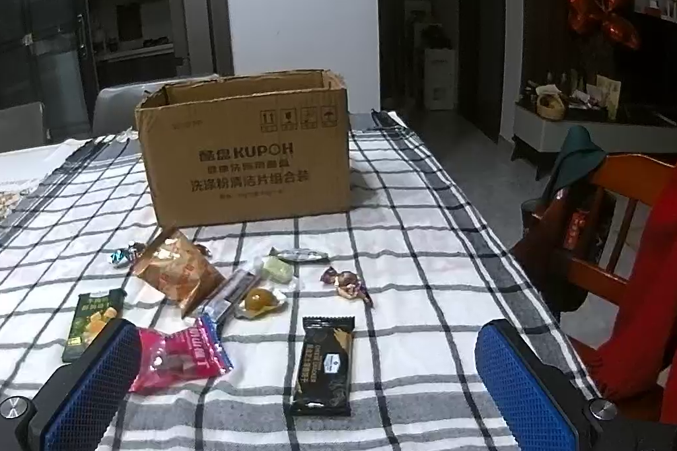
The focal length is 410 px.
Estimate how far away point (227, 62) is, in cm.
158.4
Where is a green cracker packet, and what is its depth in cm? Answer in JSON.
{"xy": [96, 310], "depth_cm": 32.6}
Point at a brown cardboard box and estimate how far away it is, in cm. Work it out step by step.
Location: (235, 148)
Edges: (143, 157), (347, 138)
Size in the image = √((347 - 143)² + (157 - 138)²) = 205 px
Real size ≈ 22.9 cm
Distance = focal length × real size / size in the image = 410 × 22.9 / 205 = 45.8 cm
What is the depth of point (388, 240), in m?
0.429
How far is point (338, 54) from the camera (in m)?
1.573
